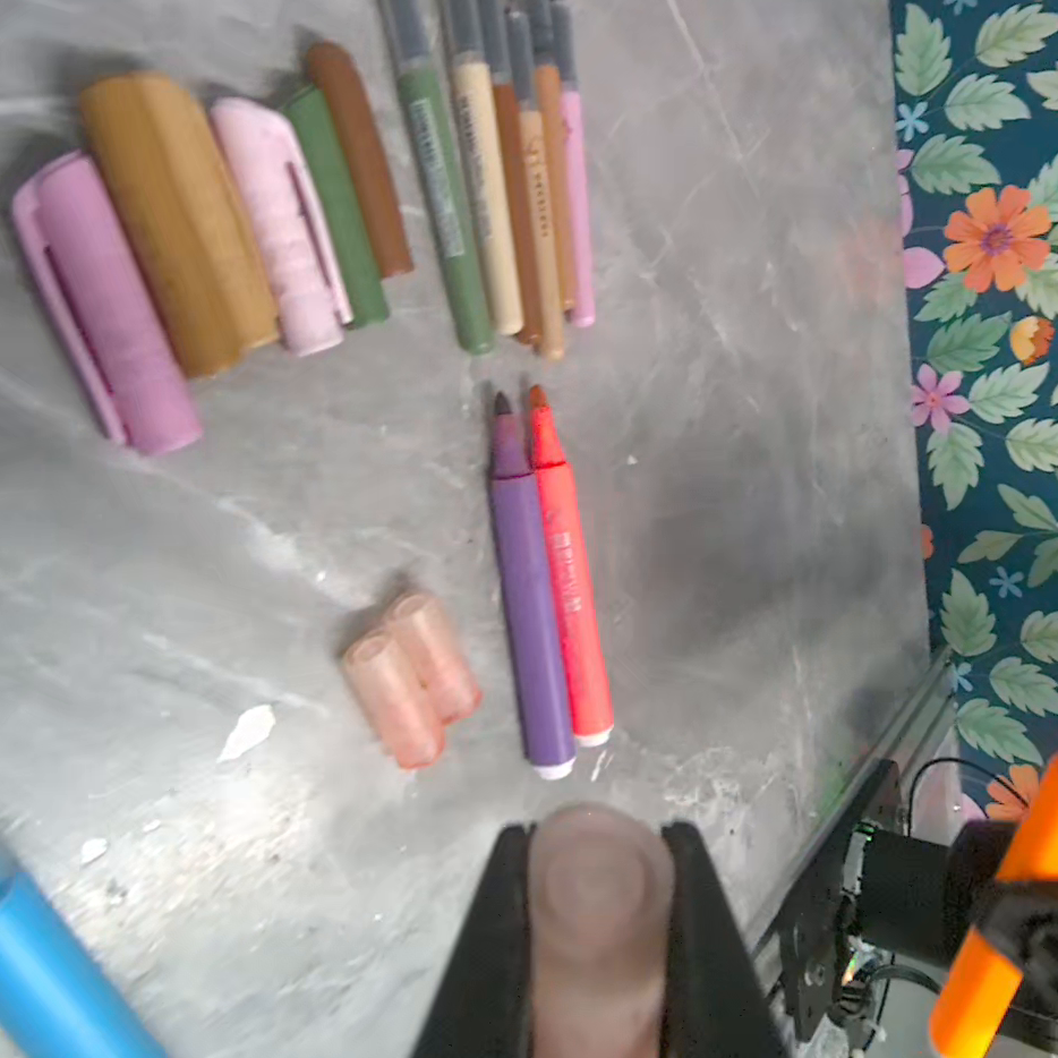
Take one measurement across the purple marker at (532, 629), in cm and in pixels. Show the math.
True span ≈ 12.2 cm
Edges: (499, 396), (554, 778)
Span in pixels = √((554 - 499)² + (778 - 396)²) = 386 px
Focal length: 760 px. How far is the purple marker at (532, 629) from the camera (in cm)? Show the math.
Depth = focal length × true span / span in pixels = 760 × 12.2 / 386 = 24.0 cm
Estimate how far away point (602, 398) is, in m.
0.31
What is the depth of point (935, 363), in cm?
73.5
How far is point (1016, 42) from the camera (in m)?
0.67
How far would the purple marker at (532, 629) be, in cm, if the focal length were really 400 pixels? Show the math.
Depth = focal length × true span / span in pixels = 400 × 12.2 / 386 = 12.6 cm
